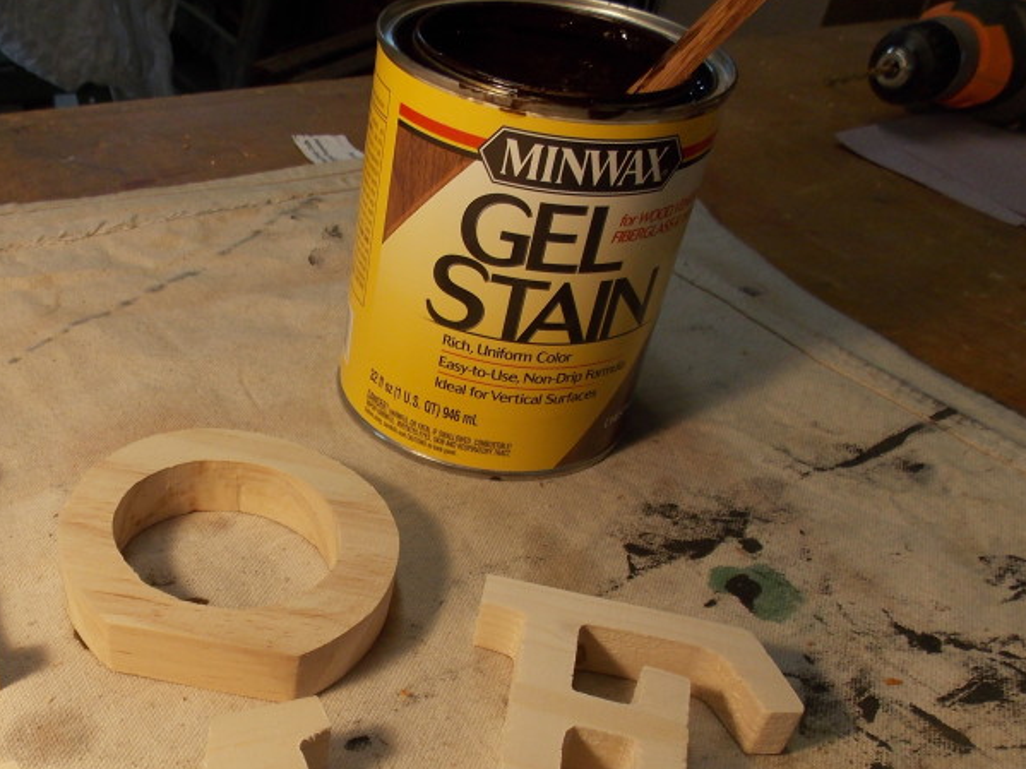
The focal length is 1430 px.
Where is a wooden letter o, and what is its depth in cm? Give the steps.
Location: (226, 632)
Edge pixels: (57, 540), (391, 586)
Size in pixels = sqrt((391 - 57)^2 + (586 - 540)^2) = 337 px
Actual size: about 10.6 cm
Distance from the camera = focal length * actual size / size in pixels = 1430 * 10.6 / 337 = 45.0 cm
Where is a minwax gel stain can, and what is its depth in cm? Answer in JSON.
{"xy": [518, 225], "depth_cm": 44.3}
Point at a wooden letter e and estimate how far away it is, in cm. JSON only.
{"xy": [617, 754], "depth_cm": 42.5}
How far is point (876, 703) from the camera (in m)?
0.458
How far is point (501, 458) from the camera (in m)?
0.511
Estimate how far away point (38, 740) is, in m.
0.425
